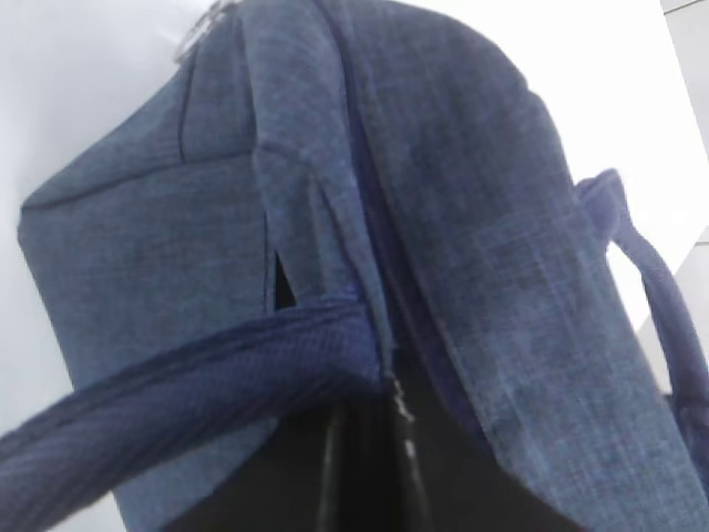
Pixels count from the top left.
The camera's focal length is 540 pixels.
What's the distance to the bag at column 465, row 200 from the camera position, in millimetres? Leave out the unit. Answer: 123
If I'm looking through this camera, how far away is the spot at pixel column 255, row 338, in millimetres? Leave out the unit. Answer: 94
Check if the handle at column 167, row 411 is closer to camera than the spot at pixel column 606, row 135. Answer: Yes
Camera distance of the spot at pixel column 499, row 200, in millimetres? Leave out the unit. Answer: 124
The spot at pixel column 317, row 114 or the spot at pixel column 625, row 80: which one is farther away from the camera? Answer: spot at pixel column 625, row 80
How much distance separates the camera from the spot at pixel column 1, row 346, in millimetres? Leave out the unit. Answer: 225
Depth to the spot at pixel column 509, row 426, please. [millimetres] Leave out the unit. Answer: 119
